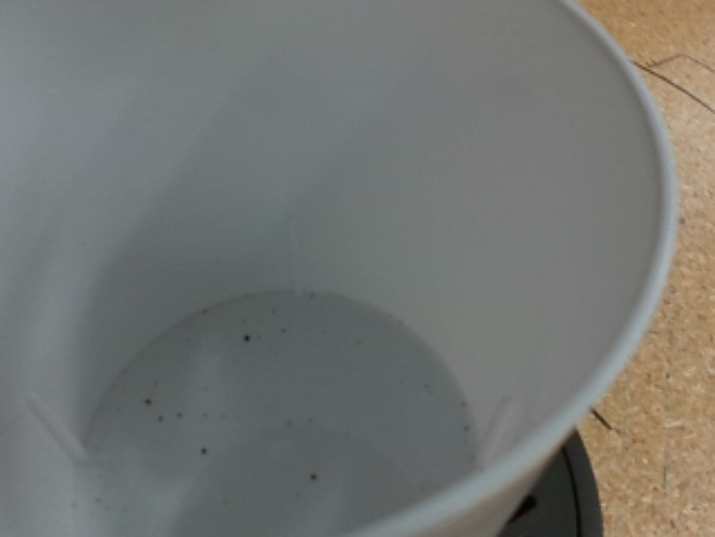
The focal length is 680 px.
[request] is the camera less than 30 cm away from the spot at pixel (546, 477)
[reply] yep
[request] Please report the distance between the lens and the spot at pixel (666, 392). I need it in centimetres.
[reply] The camera is separated from the spot at pixel (666, 392) by 19.1 cm.
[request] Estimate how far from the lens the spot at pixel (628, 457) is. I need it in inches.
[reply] The depth of the spot at pixel (628, 457) is 7.0 in.
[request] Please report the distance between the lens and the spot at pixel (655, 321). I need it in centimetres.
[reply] The spot at pixel (655, 321) has a depth from the camera of 20.8 cm.
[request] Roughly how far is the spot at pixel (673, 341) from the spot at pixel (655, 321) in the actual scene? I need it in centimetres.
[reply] Between the spot at pixel (673, 341) and the spot at pixel (655, 321), the distance is 0.8 cm.
